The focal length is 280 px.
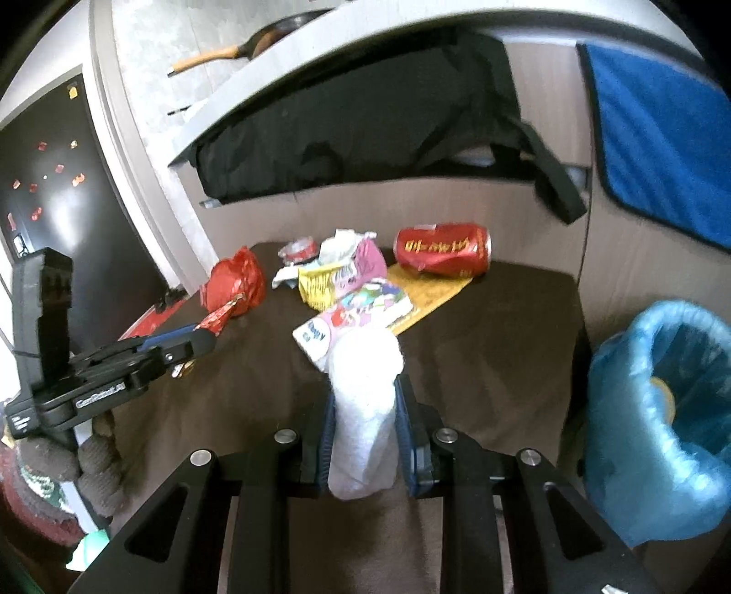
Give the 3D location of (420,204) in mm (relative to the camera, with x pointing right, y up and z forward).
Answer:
(70, 132, 330)

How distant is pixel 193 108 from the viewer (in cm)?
46.8

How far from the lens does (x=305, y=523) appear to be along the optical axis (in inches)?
5.85

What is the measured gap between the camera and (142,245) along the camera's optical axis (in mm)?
1588

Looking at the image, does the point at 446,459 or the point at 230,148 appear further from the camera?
the point at 230,148

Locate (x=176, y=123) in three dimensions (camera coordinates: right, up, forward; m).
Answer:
(-0.536, 0.532, 0.535)

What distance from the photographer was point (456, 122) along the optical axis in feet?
0.745

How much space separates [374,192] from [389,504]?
352 millimetres

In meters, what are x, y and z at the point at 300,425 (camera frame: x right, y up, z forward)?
(-0.021, -0.038, 0.085)

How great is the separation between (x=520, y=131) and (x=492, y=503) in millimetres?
262

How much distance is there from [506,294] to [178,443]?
377mm

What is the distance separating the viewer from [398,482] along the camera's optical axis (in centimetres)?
16.0

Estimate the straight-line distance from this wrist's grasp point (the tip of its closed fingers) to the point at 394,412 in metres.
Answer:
0.030

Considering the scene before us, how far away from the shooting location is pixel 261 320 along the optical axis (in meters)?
0.344

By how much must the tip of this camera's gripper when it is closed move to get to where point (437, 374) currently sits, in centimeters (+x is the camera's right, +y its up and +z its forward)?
(5.9, -1.7, 9.0)

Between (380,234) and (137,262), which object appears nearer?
(380,234)

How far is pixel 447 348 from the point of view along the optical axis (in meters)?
0.237

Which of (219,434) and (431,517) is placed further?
(219,434)

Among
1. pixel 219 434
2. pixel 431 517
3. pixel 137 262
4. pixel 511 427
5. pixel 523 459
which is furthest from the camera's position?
pixel 137 262

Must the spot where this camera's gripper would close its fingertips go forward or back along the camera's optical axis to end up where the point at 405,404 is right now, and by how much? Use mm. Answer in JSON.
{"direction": "back", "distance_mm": 35}

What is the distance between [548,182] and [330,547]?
0.338m

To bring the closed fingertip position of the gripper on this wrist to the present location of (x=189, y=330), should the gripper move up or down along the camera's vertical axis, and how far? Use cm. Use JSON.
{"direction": "up", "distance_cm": 2.1}

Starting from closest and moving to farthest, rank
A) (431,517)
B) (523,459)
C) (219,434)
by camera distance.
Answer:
(523,459), (431,517), (219,434)

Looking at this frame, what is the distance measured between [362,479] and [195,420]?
229mm

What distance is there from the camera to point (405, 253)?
0.967 feet

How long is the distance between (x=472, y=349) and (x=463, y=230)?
13.3 centimetres

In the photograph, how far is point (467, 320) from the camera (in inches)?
10.07
